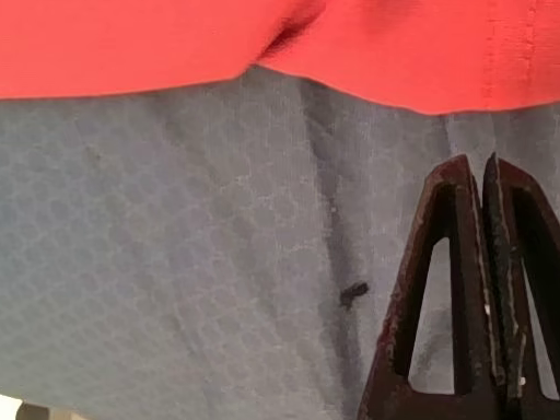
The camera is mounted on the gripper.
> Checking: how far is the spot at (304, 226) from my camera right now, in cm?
18.8 cm
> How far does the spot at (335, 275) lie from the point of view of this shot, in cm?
18.9 cm
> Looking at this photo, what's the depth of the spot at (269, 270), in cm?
19.6 cm
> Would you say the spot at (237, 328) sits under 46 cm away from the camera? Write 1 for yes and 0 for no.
1
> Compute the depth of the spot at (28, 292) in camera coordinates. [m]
0.248 m
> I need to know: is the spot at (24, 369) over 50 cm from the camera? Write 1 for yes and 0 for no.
0
